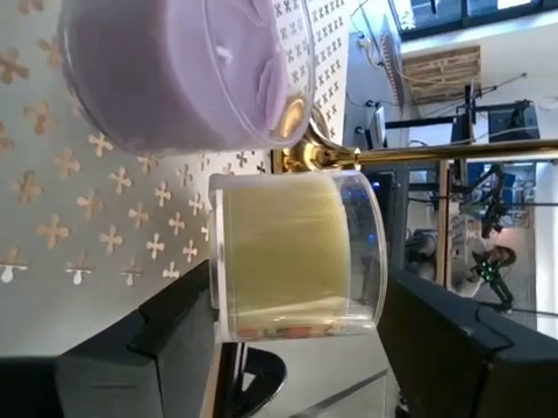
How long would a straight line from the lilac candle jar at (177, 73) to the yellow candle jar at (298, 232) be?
4.7 cm

